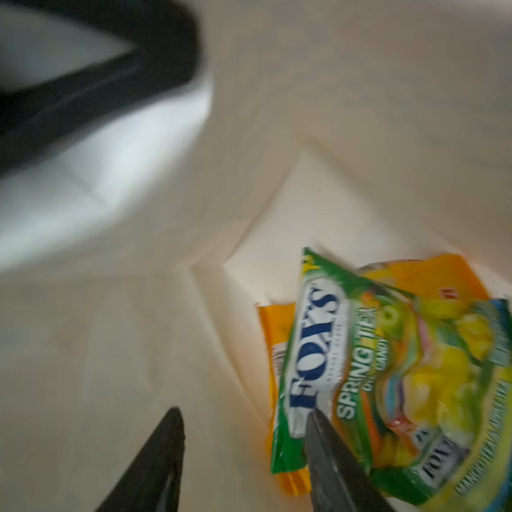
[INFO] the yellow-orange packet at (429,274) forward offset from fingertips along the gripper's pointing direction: 13 cm
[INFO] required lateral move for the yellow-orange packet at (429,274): Right
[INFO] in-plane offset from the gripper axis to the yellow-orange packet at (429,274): Right by 14 cm, down by 2 cm
